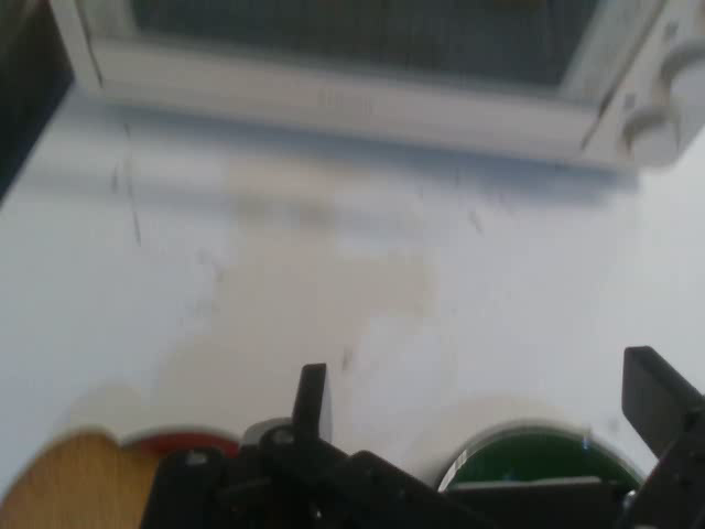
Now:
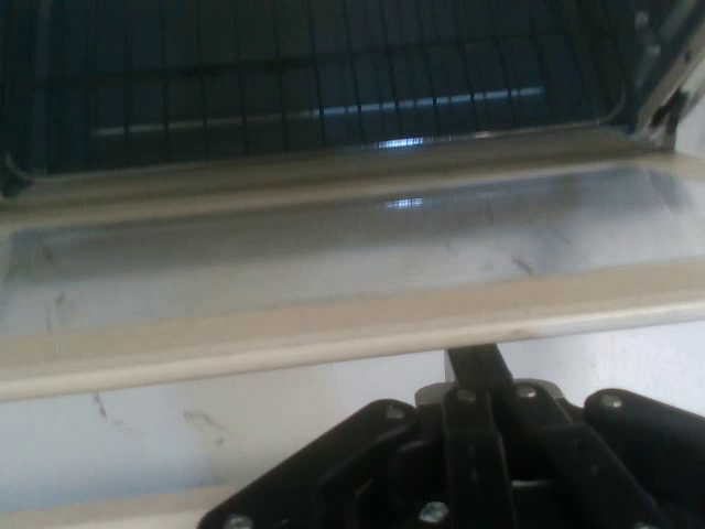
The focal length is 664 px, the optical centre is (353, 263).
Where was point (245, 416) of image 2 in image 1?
[246, 258]
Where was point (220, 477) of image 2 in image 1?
[218, 291]
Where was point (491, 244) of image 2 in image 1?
[454, 195]
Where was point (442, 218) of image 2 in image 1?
[422, 171]
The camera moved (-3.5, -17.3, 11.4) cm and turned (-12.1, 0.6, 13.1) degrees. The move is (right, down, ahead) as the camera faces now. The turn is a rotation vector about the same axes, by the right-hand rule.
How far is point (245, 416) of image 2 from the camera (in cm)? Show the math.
In image 1: (246, 258)
Lens distortion: small
Corrected for the turn = (246, 258) rotated by (12.1, -0.6, -13.1) degrees = (222, 143)
Disparity in y = 143 − 416 = -273 px
Pixels from centre = 143 − 263 = -120 px
Depth = (focal length × move down − pixels from centre × move ahead) / disparity = (664 × (-17.3) − (-120) × 11.4) / (-273) = (-11487.2 − (-1368)) / (-273) = -10119.2 / (-273) = 37.1 cm
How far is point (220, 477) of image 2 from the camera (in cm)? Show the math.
In image 1: (218, 291)
Lens distortion: small
Corrected for the turn = (218, 291) rotated by (12.1, -0.6, -13.1) degrees = (203, 182)
Disparity in y = 182 − 477 = -295 px
Pixels from centre = 182 − 263 = -81 px
Depth = (focal length × move down − pixels from centre × move ahead) / disparity = (664 × (-17.3) − (-81) × 11.4) / (-295) = (-11487.2 − (-923.4)) / (-295) = -10563.8 / (-295) = 35.8 cm
